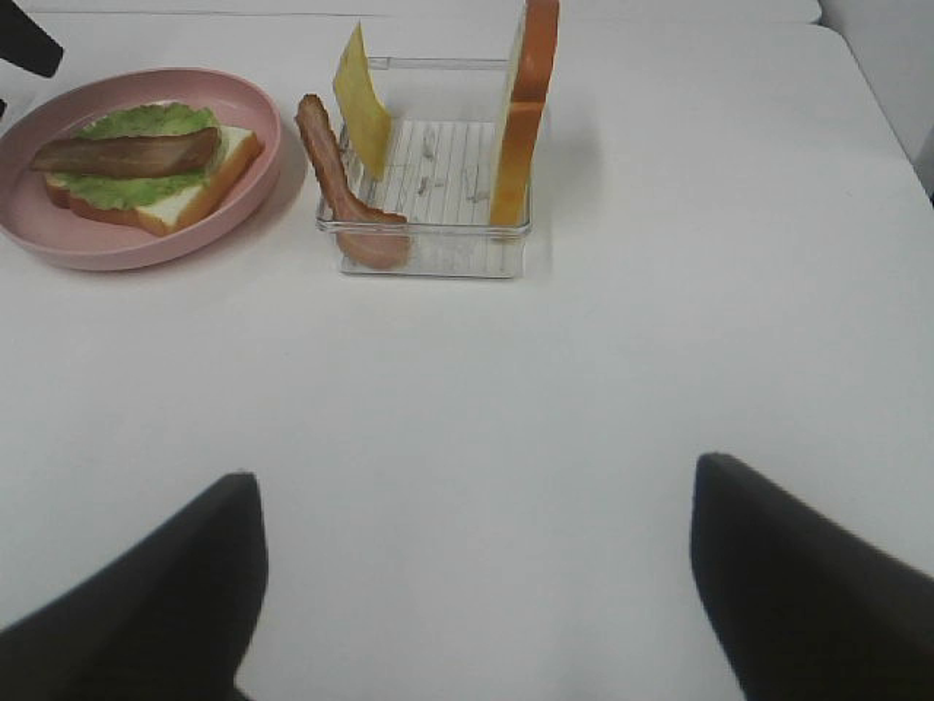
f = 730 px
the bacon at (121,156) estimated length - 12.6cm.
